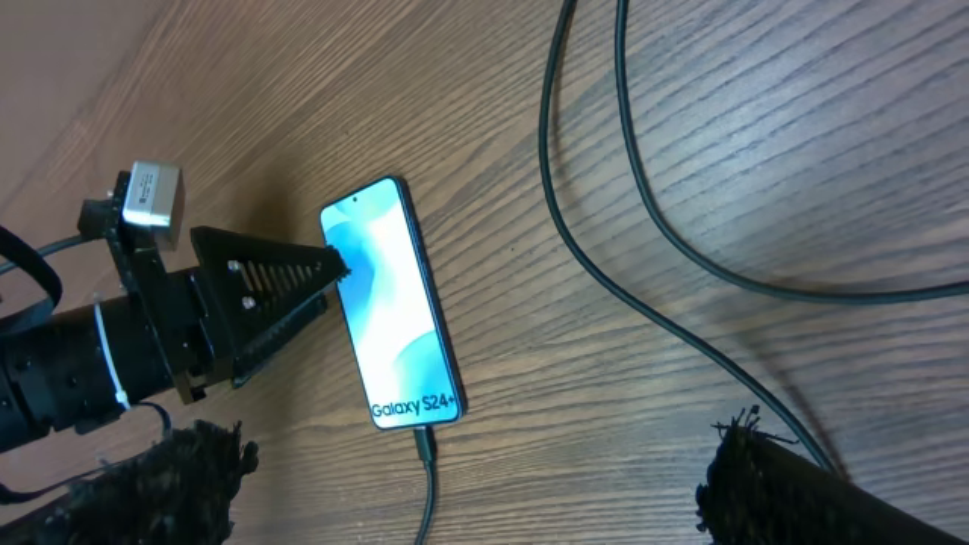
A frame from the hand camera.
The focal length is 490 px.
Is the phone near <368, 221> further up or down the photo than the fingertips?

The phone near <368, 221> is further up in the photo.

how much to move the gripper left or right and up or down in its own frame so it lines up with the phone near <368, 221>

Go 7 cm left and 3 cm down.

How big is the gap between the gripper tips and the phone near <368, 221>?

24 cm in a straight line.

